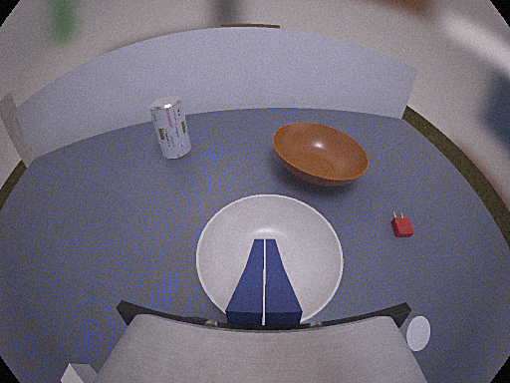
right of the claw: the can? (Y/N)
N
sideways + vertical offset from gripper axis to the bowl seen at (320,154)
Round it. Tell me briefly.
12 cm to the right and 5 cm up.
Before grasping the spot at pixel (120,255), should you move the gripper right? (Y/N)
N
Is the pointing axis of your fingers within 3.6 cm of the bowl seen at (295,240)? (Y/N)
N
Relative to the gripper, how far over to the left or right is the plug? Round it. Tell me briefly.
Maybe 23 cm to the right.
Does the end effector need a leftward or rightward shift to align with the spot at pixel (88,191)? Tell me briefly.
Looks like left.
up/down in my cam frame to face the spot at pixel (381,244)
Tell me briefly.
The answer is down.
